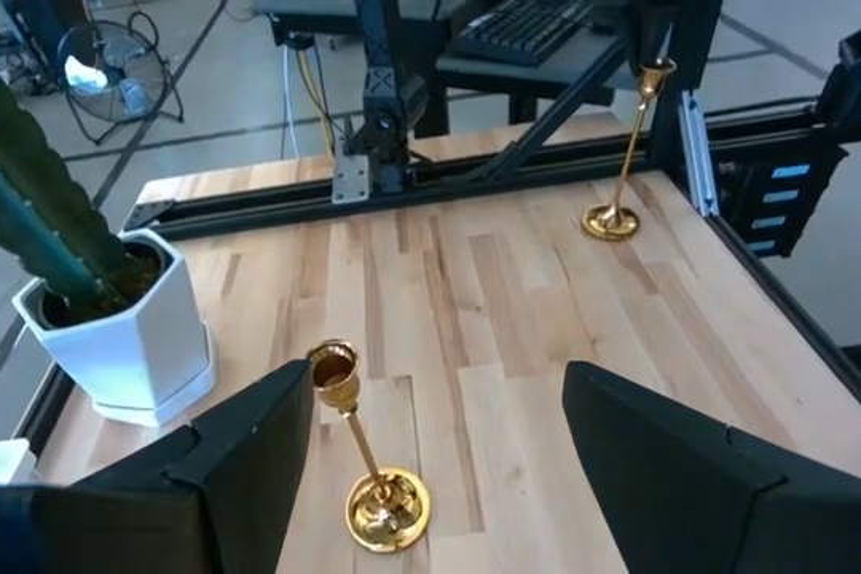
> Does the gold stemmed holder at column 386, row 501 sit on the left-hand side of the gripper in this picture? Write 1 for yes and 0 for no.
1
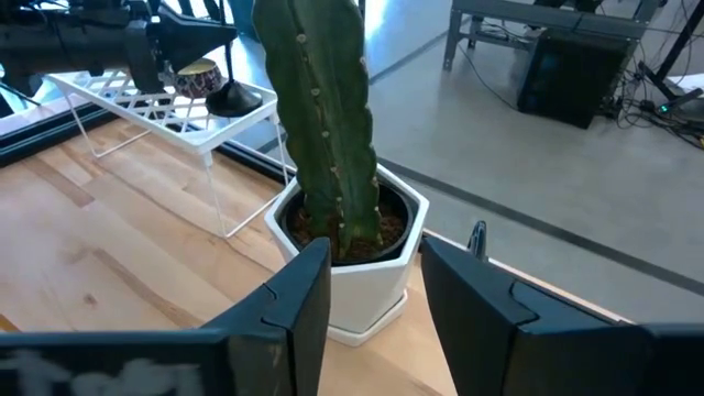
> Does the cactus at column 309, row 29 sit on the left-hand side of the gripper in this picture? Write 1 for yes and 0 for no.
1
